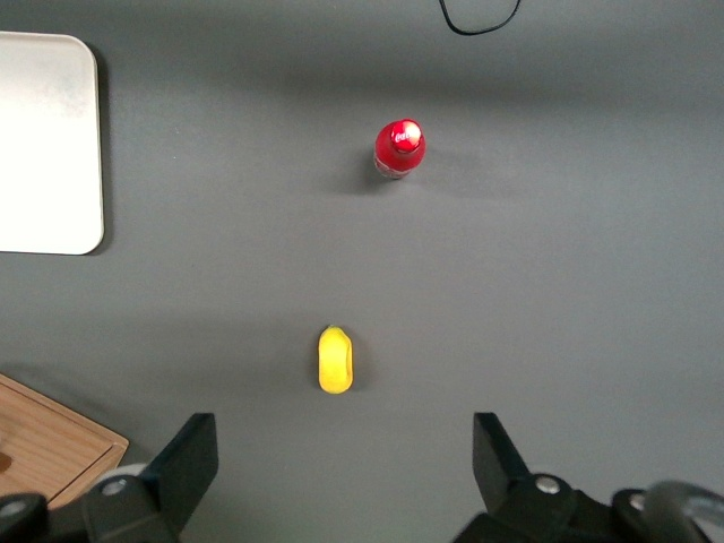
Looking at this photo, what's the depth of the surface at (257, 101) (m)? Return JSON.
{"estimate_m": 0.545}
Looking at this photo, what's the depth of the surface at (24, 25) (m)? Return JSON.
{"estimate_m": 0.530}
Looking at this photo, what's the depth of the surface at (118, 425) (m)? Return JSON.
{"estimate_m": 0.603}
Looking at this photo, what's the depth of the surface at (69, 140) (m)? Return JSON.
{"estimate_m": 0.549}
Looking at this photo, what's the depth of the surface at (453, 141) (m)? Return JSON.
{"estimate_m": 0.555}
